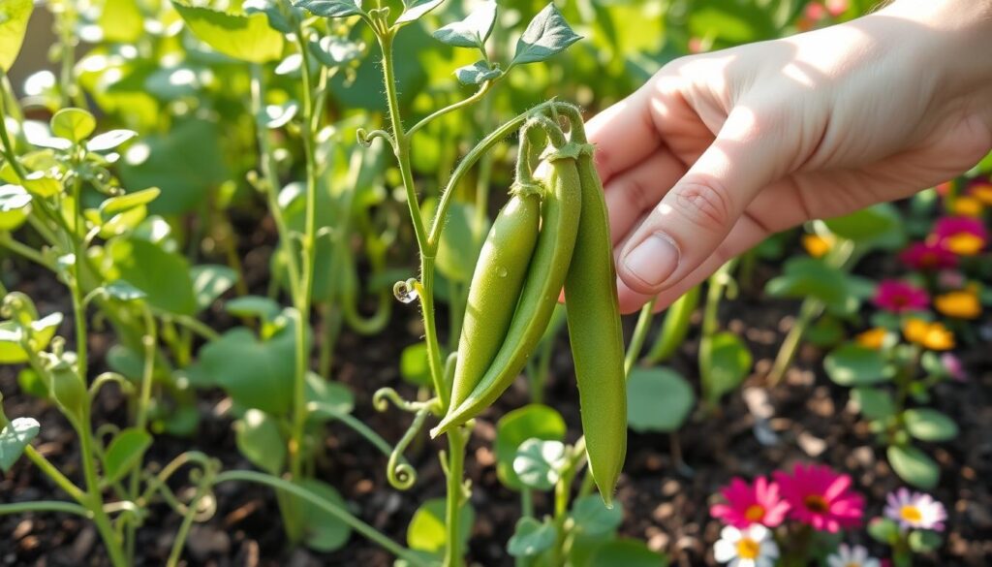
### What would a ruler say the bumpy pea pod at pixel (x=597, y=330) is, lengthwise?
13.0 centimetres

### Pick the farther one: the green leaf at pixel (x=253, y=368) or the bumpy pea pod at pixel (x=597, y=330).
the green leaf

### What's the grasp width for the bumpy pea pod at pixel (x=597, y=330)?
1.7 centimetres

### I'd like to know the width of the green leaf at pixel (x=253, y=368).
4.4 centimetres

### Figure out the length of the pink flower at pixel (x=821, y=497).
4.4 centimetres

